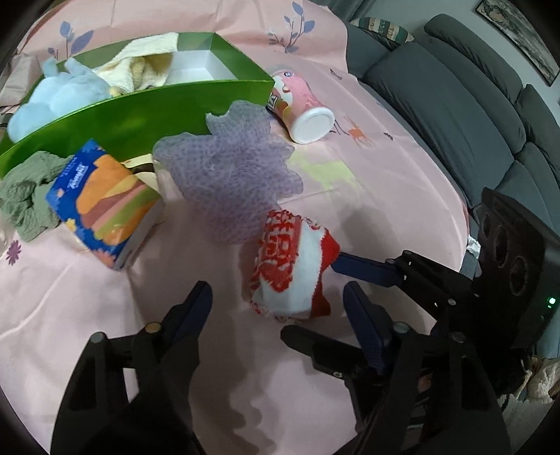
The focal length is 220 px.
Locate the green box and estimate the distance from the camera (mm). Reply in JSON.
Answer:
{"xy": [140, 114], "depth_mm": 119}

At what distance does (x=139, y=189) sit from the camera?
9.8cm

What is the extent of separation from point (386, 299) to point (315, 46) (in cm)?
69.0

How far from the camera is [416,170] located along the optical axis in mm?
352

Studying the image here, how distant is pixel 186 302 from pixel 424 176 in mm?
451

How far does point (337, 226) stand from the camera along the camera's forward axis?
0.649 feet

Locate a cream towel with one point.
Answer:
(140, 67)

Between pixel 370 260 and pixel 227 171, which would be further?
pixel 370 260

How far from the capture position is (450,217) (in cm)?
32.6

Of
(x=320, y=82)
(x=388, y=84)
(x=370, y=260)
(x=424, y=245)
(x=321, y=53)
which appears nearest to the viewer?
(x=370, y=260)

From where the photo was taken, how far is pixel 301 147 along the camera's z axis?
9.41 inches

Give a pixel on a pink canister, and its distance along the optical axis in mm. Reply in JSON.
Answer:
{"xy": [300, 108], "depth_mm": 206}

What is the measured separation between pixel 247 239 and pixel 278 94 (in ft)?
0.606

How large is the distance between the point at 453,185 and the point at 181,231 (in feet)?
2.575

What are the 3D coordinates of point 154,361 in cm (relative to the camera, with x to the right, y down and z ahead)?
(-4.2, 4.4, 5.2)

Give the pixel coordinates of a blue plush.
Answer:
[51, 101]

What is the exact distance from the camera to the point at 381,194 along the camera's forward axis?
25.1 cm

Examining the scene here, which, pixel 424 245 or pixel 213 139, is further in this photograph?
pixel 424 245

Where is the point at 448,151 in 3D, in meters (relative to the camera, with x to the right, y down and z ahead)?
(0.595, -0.275, 0.550)

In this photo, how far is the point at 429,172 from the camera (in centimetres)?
40.3

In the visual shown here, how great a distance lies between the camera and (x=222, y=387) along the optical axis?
101 millimetres

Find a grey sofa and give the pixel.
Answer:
(455,114)

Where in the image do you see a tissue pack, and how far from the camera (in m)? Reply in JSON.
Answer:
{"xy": [104, 207], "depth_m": 0.086}
